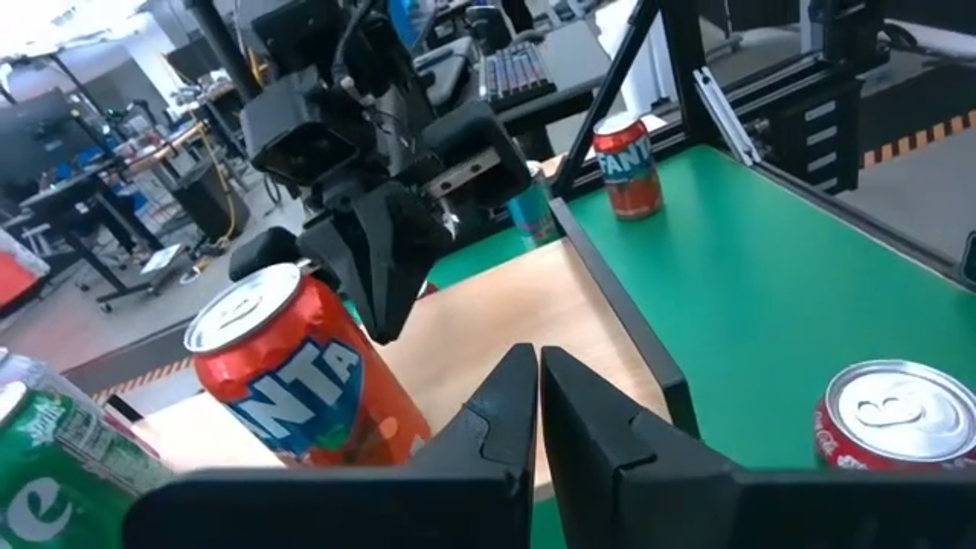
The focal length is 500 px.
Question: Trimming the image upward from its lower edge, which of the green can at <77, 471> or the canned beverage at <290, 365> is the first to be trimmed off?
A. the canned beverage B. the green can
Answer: B

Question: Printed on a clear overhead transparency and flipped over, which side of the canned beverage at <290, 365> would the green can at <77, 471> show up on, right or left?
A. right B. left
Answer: A

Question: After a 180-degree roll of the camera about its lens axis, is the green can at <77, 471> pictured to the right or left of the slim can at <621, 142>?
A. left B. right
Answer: B

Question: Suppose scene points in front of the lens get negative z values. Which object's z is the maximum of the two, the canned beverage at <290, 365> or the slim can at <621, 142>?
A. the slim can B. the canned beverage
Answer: B

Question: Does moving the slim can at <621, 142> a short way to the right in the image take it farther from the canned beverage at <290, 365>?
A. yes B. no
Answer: A

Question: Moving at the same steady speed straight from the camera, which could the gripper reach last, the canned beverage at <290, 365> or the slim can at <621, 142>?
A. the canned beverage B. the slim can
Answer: B

